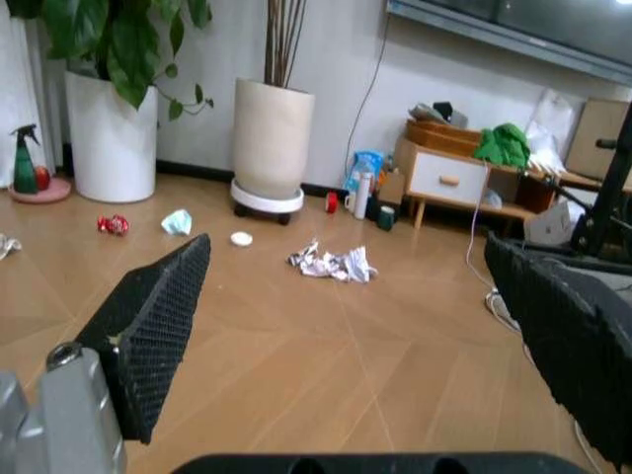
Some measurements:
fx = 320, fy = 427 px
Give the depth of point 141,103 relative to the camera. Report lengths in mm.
1338 millimeters

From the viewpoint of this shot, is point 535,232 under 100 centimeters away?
no

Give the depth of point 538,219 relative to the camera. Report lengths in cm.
188.0 centimeters

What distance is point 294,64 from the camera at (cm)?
190.1 centimeters

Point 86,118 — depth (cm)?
134.2 centimeters

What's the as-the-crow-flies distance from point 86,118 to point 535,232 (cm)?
238.8 centimeters

